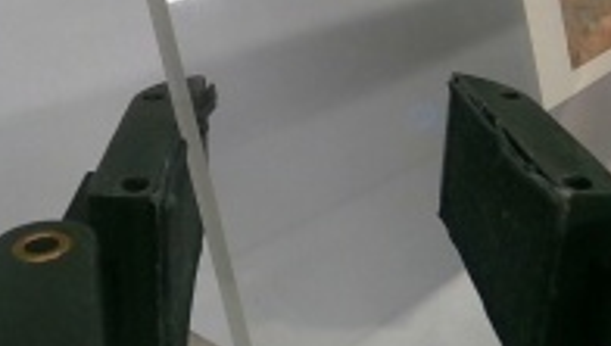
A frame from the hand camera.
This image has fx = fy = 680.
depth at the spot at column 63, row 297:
62 millimetres
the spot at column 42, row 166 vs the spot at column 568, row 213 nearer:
the spot at column 568, row 213
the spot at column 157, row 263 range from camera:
76 millimetres
